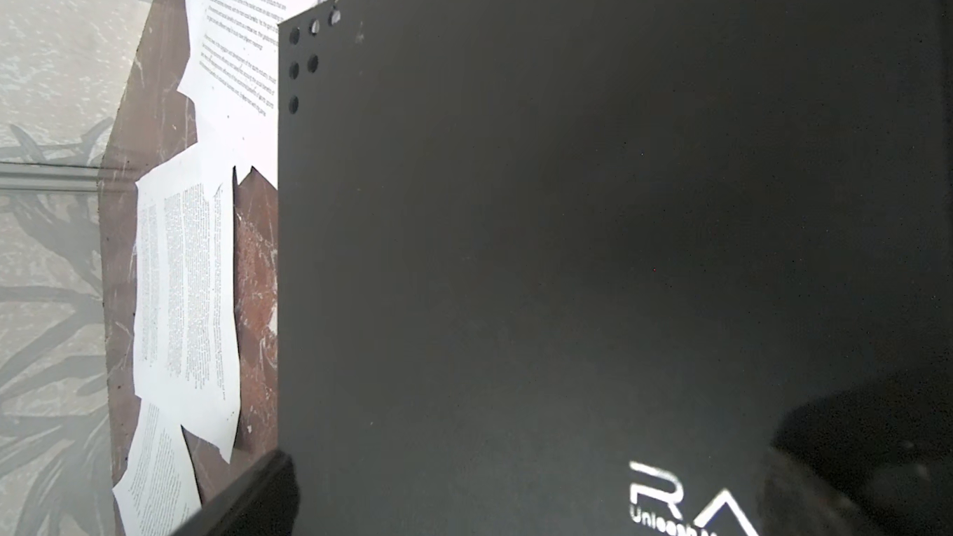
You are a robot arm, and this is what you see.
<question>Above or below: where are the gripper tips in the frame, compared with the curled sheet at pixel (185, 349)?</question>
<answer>Below.</answer>
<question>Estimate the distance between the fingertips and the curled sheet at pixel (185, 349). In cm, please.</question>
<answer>About 39.7 centimetres.</answer>
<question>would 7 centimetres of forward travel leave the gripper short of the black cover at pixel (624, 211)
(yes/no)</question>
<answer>No.</answer>
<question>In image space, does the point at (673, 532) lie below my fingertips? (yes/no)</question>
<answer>Yes.</answer>
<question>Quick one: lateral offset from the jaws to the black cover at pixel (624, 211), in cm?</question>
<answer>2.8 centimetres to the right.</answer>
